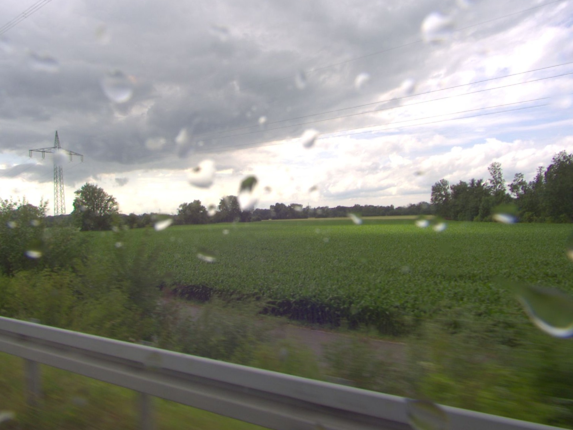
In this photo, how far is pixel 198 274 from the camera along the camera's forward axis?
31681 mm

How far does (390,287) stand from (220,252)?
31.7 metres

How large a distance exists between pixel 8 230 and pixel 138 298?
6103 mm

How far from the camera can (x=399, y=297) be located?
2134 cm

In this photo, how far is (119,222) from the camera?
33.4ft

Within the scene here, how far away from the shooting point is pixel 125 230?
1006cm

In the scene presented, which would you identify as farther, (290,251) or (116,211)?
(290,251)

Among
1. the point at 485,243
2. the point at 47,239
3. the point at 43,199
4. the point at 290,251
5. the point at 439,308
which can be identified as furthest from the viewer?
the point at 485,243

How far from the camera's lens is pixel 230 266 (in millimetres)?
36159

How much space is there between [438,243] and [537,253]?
16.2 meters

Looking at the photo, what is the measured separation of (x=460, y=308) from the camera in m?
19.1

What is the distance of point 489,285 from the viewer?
80.3 ft

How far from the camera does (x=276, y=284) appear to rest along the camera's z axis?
2573 centimetres

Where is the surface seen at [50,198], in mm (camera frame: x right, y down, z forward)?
(-8726, -580, 13777)

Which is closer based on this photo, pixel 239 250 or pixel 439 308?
pixel 439 308

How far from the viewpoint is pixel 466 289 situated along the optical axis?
966 inches

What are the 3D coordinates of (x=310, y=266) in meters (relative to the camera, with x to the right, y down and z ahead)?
(2.14, 4.50, 36.28)

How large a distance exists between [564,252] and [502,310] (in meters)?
32.1

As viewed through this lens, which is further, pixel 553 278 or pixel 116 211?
pixel 553 278

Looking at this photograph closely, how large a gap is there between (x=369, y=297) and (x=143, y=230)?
14.6m

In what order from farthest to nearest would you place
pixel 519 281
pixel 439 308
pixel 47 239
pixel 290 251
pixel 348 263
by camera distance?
pixel 290 251 > pixel 348 263 > pixel 519 281 > pixel 439 308 > pixel 47 239

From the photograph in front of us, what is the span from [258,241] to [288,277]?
46126 millimetres

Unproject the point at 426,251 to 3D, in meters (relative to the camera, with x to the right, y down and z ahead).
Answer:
(16.37, 4.11, 47.97)
